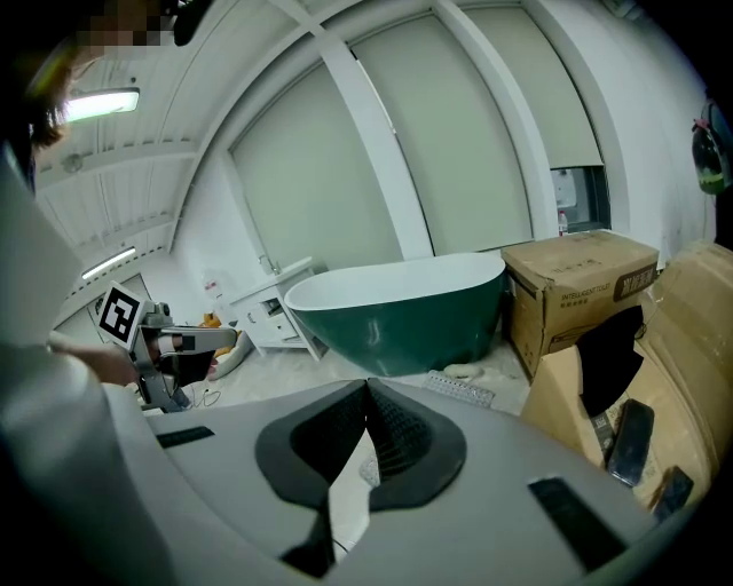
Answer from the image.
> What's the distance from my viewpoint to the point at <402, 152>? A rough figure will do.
It's 95 centimeters away.
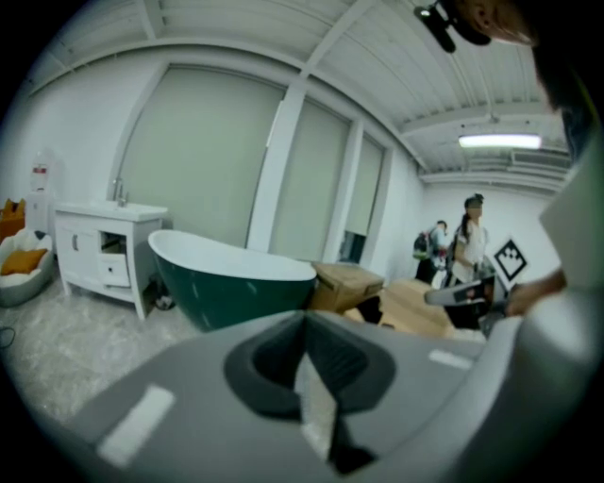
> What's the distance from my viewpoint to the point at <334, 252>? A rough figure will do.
It's 172 centimeters away.
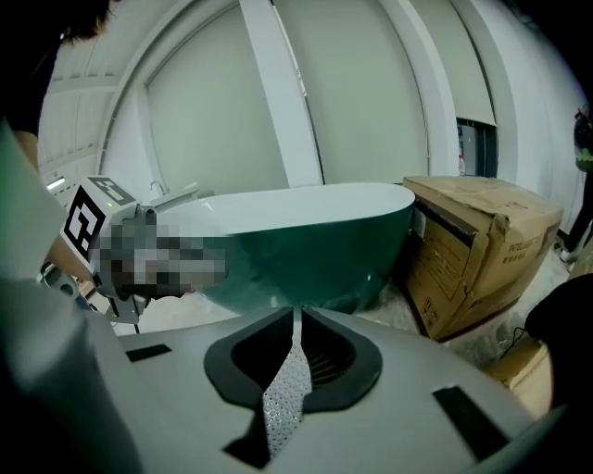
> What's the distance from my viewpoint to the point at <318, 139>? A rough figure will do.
It's 77 centimeters away.
